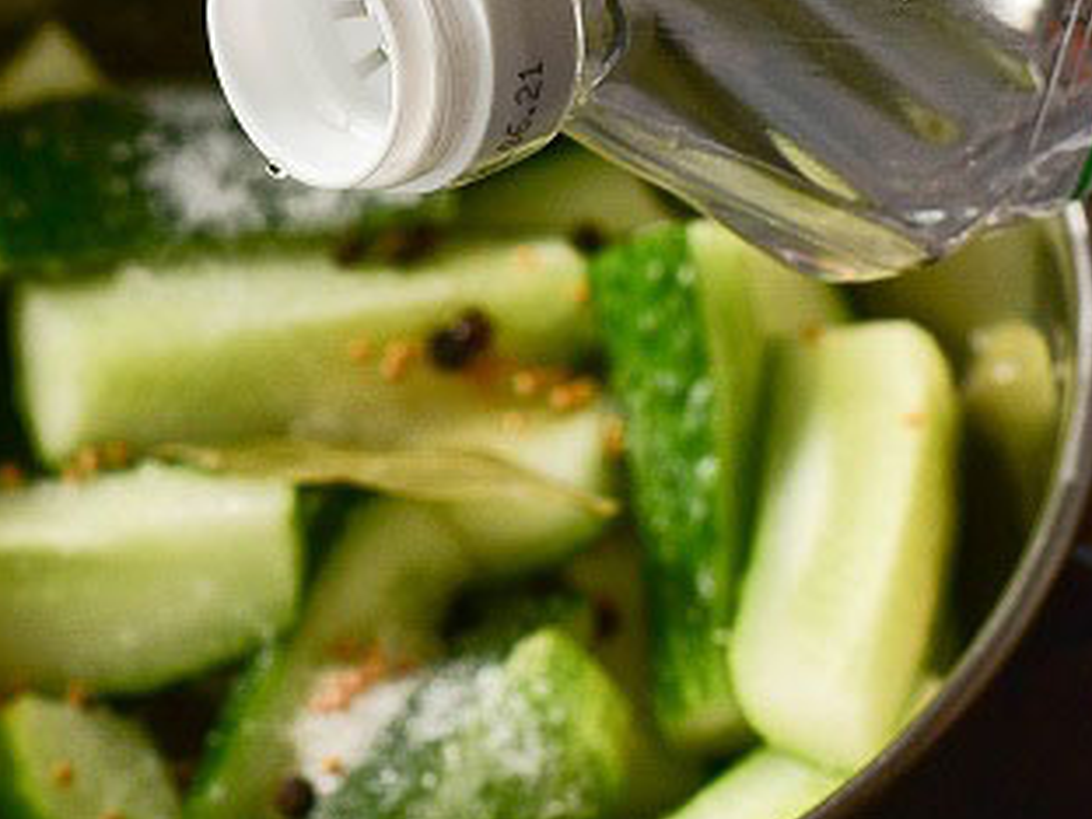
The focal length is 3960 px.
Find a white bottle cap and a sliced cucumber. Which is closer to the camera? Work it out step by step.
White bottle cap: pixel (397, 15), depth ~ 33.7 cm
Sliced cucumber: pixel (274, 344), depth ~ 45.0 cm
Comparison: 33.7 < 45.0
Answer: white bottle cap
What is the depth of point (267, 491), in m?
0.435
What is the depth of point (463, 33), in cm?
33.9
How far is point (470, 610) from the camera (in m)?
0.451
